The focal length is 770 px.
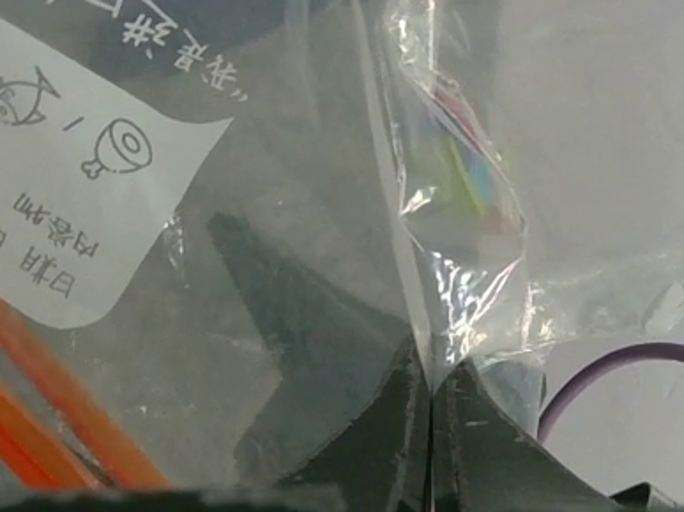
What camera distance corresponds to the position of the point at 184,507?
35 mm

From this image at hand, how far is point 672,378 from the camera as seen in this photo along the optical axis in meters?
0.666

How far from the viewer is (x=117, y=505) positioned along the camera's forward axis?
0.116ft

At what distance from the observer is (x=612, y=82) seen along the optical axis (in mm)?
249

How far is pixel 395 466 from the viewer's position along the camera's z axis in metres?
0.086

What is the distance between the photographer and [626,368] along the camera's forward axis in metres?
0.691

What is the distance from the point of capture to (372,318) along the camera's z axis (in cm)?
18.9
